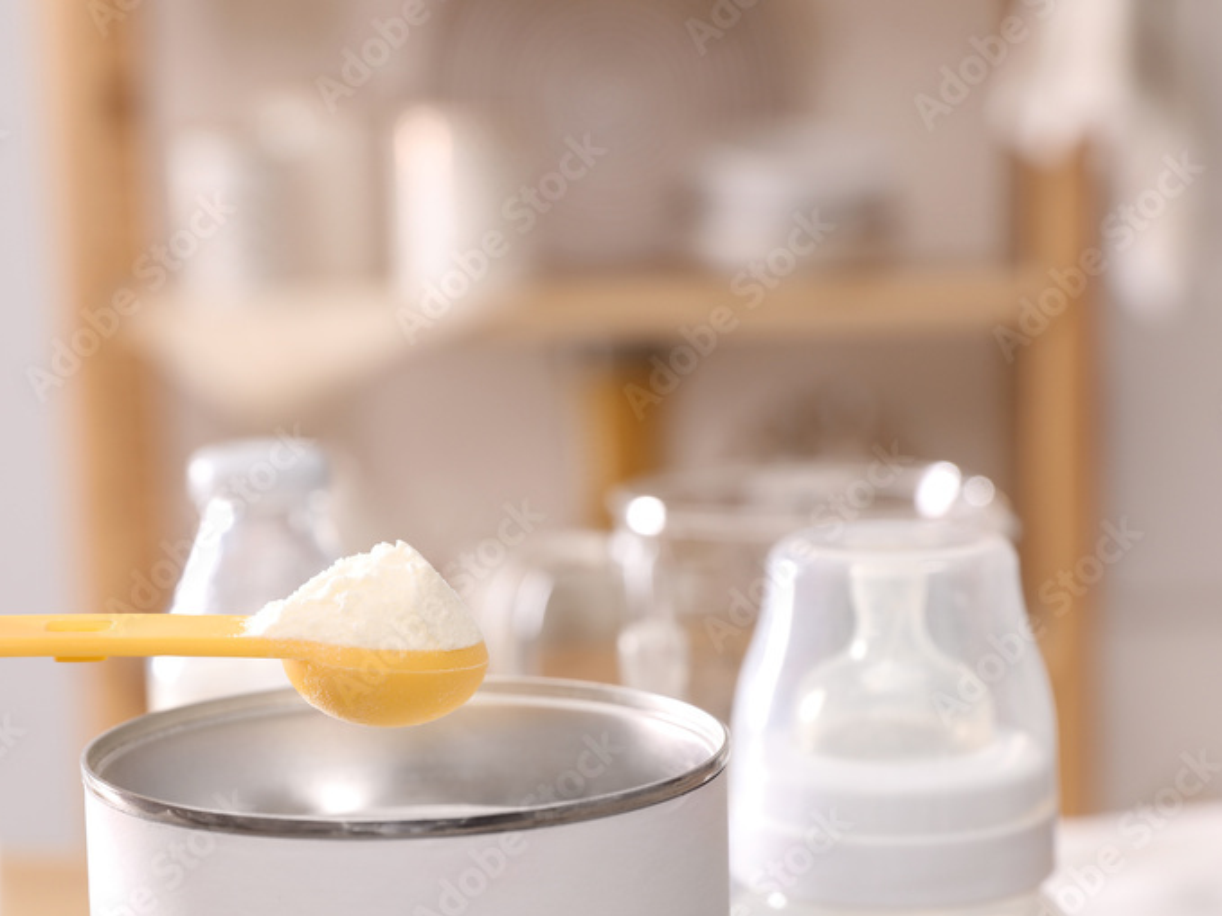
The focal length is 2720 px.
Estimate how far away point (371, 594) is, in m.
0.501
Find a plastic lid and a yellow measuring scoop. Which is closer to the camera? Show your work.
Plastic lid: at (895, 722), depth ≈ 58.4 cm
Yellow measuring scoop: at (193, 639), depth ≈ 49.9 cm
Comparison: 49.9 < 58.4
Closer: yellow measuring scoop
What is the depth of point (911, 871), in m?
0.554
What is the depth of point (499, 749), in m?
0.549
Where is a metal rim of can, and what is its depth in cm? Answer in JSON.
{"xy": [405, 828], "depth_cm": 45.0}
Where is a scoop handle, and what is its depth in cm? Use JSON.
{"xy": [58, 637], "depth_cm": 49.5}
